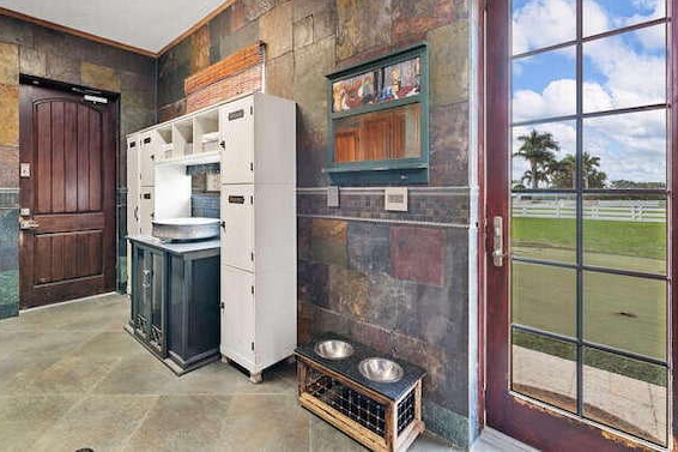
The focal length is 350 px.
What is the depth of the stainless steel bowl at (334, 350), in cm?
216.0
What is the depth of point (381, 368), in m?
1.957
